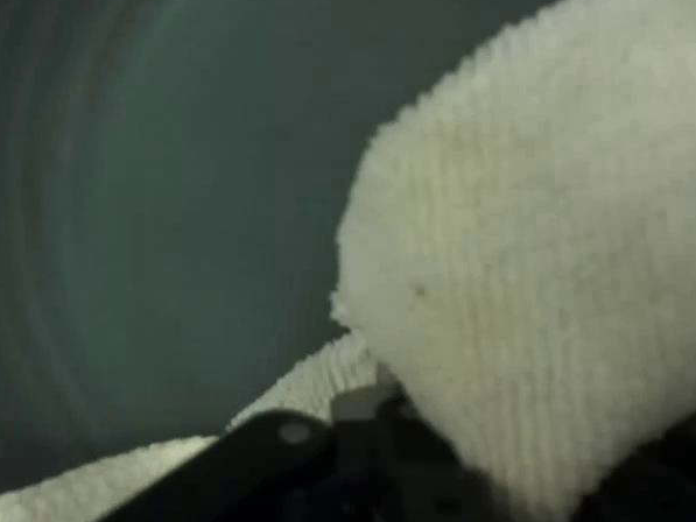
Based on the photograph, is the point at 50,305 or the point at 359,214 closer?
the point at 359,214

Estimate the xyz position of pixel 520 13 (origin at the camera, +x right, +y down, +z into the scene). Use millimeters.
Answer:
(32, -47, 166)

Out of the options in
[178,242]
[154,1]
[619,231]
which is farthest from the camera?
[178,242]

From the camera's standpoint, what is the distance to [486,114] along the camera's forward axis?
12.4 centimetres

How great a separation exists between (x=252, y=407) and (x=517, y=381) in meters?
0.097

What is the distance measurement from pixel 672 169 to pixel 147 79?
0.342 ft

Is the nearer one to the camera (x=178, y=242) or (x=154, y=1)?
(x=154, y=1)

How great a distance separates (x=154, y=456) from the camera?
20.3 centimetres

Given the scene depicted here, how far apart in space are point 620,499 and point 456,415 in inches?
1.09

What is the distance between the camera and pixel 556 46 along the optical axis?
123 millimetres

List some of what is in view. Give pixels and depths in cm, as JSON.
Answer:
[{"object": "round dark plate", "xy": [192, 133], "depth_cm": 17.8}]

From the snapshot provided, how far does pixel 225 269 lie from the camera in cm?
19.2

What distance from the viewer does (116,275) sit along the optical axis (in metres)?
0.193

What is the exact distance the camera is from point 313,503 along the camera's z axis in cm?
11.8

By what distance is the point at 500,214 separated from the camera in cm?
12.1

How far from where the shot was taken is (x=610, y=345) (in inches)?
4.56

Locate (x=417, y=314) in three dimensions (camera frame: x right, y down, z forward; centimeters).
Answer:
(1.0, 0.8, 12.4)

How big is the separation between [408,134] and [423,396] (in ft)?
0.128
